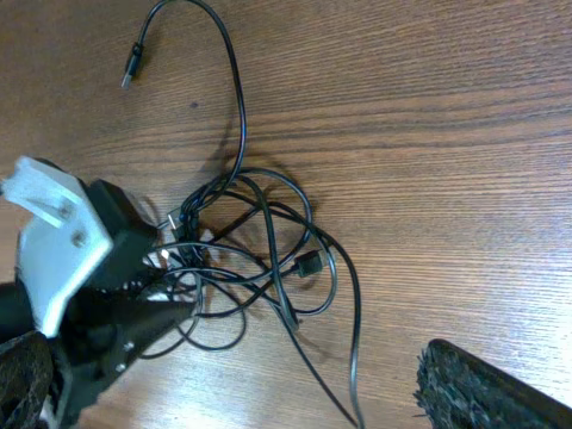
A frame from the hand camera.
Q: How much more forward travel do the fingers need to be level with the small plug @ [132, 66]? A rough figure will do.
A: Around 24 cm.
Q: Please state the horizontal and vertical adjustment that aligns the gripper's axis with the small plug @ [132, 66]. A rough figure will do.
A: Left: 8 cm, up: 5 cm.
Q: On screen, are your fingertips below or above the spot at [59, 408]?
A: Above.
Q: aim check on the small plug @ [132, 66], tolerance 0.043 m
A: No.
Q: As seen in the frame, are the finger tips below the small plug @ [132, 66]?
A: Yes.
